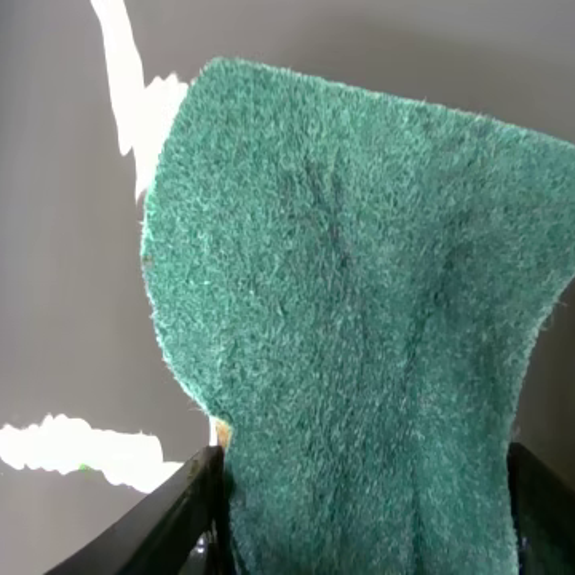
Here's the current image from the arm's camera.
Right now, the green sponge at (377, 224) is 48 mm from the gripper tips.
